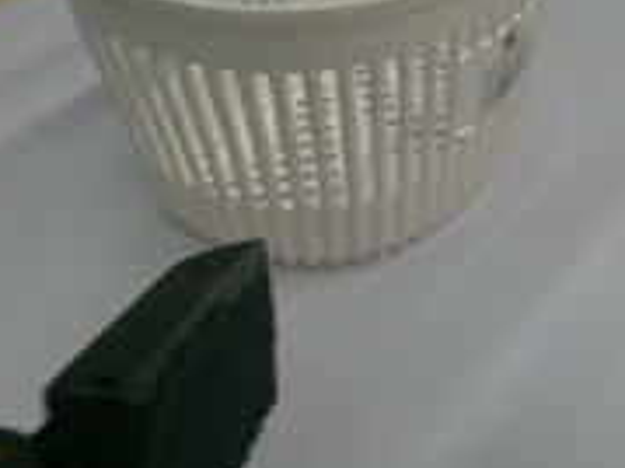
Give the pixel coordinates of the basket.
x=315, y=43

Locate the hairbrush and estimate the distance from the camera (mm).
I can't see the hairbrush here.

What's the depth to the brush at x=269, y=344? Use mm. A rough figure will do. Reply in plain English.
There isn't a brush in this view.

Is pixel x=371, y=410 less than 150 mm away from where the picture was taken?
no

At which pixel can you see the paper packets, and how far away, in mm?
The camera can't see the paper packets from here.

